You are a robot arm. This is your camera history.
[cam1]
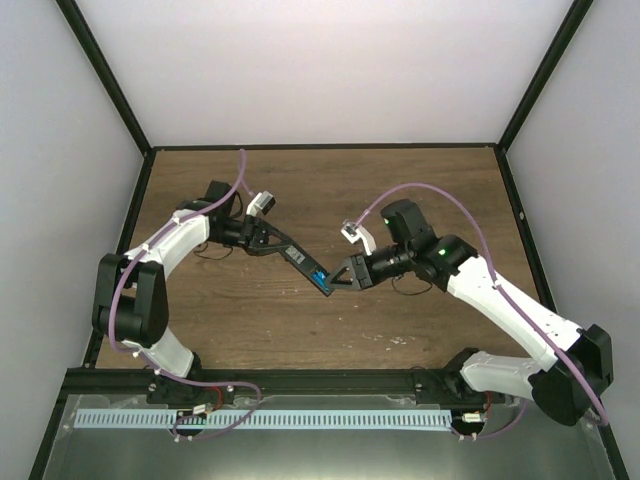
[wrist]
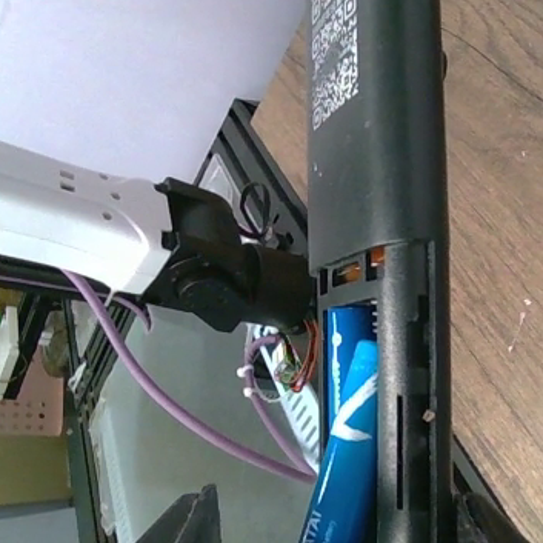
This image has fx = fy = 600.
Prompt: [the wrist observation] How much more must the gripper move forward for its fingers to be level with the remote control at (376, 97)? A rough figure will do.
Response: In the gripper's forward direction, the gap from the tips to the remote control at (376, 97) measures 3cm.

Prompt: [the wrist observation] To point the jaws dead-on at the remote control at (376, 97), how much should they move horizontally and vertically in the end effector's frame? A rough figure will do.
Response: The sideways and vertical offset from the gripper's axis to the remote control at (376, 97) is 0cm right and 6cm up.

